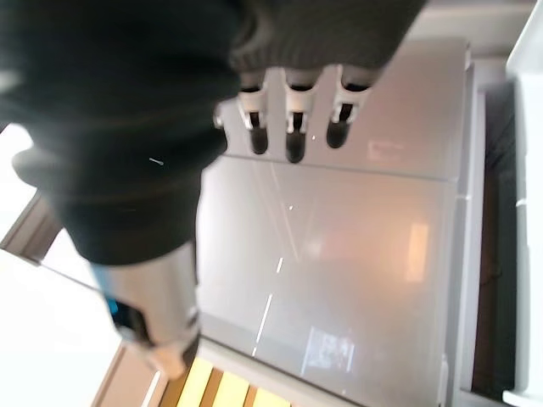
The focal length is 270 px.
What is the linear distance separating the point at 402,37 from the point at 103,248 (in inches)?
3.69

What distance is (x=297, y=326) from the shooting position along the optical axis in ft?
1.74

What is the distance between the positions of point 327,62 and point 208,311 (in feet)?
1.93

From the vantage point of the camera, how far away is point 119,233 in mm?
59

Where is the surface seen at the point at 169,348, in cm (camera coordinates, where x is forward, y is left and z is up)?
(7.4, 2.4, -3.6)

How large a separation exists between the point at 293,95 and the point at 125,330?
130 millimetres

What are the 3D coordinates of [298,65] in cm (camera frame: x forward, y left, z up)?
(7.3, -1.1, 4.1)

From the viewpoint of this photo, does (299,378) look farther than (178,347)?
Yes

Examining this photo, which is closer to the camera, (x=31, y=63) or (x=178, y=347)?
(x=31, y=63)

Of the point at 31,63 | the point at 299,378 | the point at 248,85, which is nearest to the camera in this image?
the point at 31,63

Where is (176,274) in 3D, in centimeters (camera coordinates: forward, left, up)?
(6.9, 2.1, -1.5)

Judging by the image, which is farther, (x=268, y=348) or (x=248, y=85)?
(x=268, y=348)

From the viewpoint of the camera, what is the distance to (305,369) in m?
0.49

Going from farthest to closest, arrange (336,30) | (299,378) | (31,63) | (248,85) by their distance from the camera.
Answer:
(299,378) → (248,85) → (336,30) → (31,63)

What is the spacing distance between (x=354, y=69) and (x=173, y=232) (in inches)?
3.30

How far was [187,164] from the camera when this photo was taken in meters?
0.06

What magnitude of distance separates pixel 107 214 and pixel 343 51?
0.07 metres

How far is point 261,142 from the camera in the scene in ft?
0.56

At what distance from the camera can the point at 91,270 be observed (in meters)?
0.07

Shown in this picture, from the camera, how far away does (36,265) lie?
0.89m

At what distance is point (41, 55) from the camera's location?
1.57 inches

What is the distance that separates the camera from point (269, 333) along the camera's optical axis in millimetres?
537
